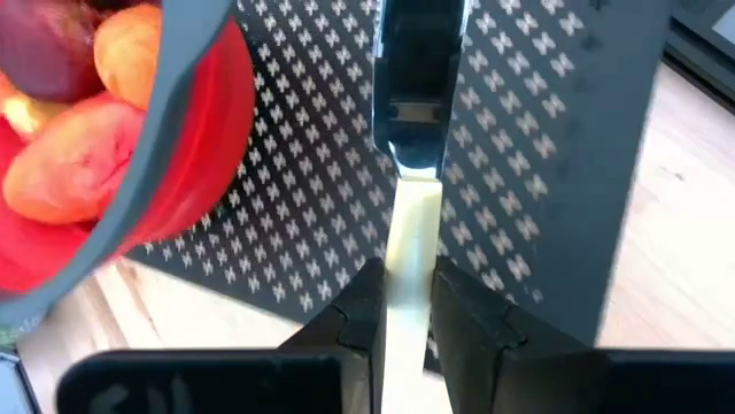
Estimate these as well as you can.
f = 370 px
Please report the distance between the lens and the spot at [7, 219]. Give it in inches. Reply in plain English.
That's 7.2 in.
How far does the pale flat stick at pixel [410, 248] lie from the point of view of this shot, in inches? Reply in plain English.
That's 3.9 in.
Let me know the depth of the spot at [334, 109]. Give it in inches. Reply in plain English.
About 6.9 in from the camera.
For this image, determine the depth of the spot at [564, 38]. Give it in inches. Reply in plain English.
Depth: 5.5 in.
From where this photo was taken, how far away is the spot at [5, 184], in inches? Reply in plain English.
That's 7.0 in.
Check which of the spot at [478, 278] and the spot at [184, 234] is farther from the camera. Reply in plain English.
I'd go with the spot at [184, 234].
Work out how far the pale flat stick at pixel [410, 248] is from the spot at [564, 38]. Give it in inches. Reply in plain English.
It's about 4.2 in.
